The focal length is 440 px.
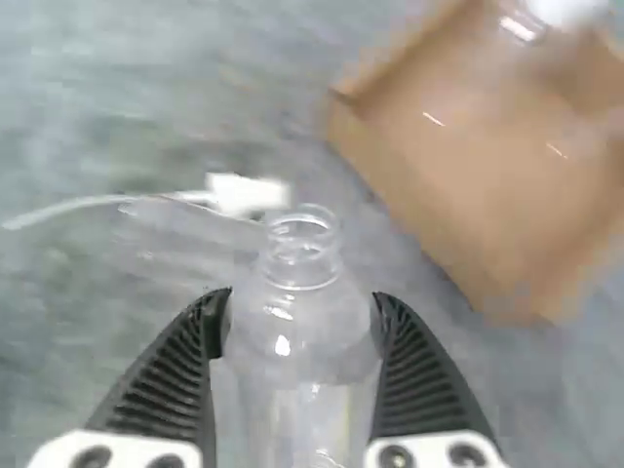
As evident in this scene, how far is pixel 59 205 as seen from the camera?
27.3 centimetres

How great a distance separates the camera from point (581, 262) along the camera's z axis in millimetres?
284

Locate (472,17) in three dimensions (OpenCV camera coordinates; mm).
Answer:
(127, -181, 367)

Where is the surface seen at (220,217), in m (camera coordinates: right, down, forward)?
(-0.065, -0.011, 0.287)

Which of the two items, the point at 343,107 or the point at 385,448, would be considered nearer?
the point at 385,448

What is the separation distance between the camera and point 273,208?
0.979ft

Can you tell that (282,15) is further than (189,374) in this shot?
Yes

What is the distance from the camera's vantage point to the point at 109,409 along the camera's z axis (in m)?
0.08

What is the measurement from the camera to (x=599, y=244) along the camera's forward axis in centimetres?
28.9

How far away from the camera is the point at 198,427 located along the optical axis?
0.271 feet

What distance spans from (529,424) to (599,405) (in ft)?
0.17

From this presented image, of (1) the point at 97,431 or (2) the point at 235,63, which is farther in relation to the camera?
(2) the point at 235,63

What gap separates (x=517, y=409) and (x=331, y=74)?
10.67 inches

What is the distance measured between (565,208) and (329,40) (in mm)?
231

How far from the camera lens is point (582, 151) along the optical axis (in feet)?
1.21

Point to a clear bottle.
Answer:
[297,293]

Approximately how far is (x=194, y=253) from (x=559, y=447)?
26.3 cm

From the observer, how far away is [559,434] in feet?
0.93
